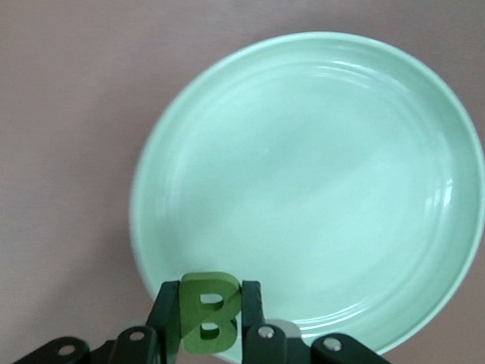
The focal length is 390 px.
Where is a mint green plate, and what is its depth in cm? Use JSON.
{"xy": [315, 168], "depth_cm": 23.0}
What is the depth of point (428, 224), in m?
0.236
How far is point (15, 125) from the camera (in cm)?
21.8
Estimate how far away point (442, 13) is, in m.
0.217
